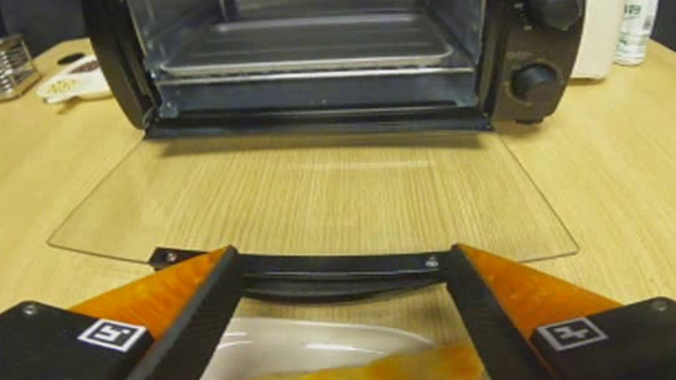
Check which of pixel column 84, row 156 and pixel column 58, row 105 is farther from the camera.
Answer: Pixel column 58, row 105
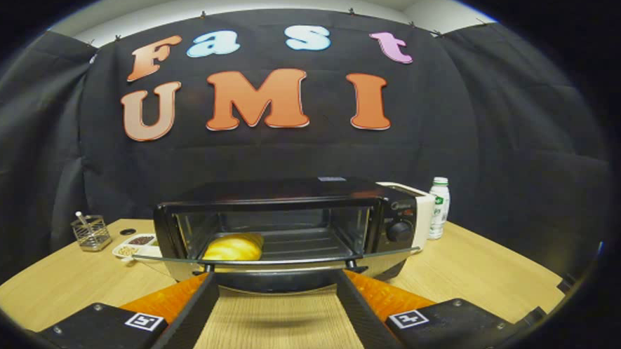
Check which of pixel column 282, row 233 and pixel column 433, row 80 is farther from the camera.
Answer: Pixel column 433, row 80
